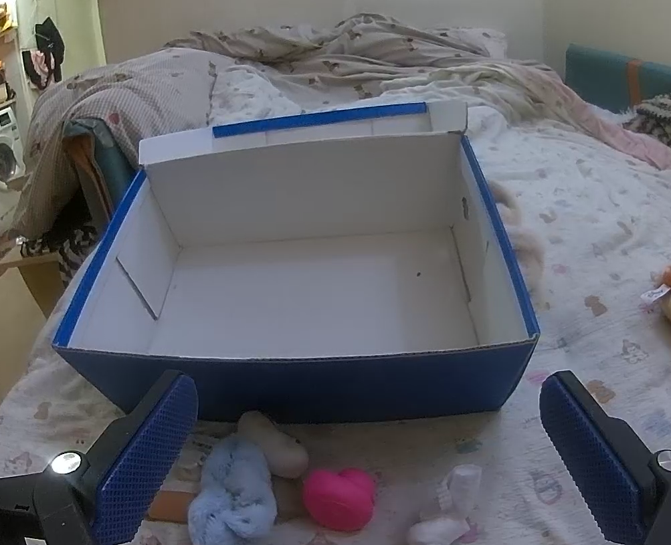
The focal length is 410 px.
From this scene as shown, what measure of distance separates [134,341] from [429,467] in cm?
29.1

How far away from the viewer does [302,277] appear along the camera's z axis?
1.409ft

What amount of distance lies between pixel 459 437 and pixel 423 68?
4.530 ft

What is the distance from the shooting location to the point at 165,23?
1.50 metres

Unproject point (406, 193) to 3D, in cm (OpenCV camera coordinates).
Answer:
(7.3, -8.2, 41.7)

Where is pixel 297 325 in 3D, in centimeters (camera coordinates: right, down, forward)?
(-3.7, 5.1, 38.9)

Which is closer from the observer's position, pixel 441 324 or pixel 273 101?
pixel 441 324

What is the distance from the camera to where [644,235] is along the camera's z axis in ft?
1.50

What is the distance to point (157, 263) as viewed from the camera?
0.43 meters

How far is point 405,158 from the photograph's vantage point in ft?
1.27

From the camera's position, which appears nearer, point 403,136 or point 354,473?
point 354,473

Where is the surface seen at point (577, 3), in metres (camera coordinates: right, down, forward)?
(0.986, -1.131, 1.225)

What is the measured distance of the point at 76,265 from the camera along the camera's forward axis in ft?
2.55

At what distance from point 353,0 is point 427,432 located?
176.7cm

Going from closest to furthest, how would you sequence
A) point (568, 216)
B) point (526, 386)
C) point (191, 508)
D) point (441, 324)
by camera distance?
point (191, 508) → point (526, 386) → point (441, 324) → point (568, 216)

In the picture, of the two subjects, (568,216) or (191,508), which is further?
(568,216)

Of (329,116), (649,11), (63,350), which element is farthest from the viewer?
(649,11)

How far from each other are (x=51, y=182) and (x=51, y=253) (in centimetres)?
18.6

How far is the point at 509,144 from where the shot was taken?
872 mm

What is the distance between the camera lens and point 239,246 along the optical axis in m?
0.48

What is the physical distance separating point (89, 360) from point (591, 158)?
0.94 meters

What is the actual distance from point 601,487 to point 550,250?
17.72 inches

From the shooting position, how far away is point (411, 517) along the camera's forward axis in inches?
9.36
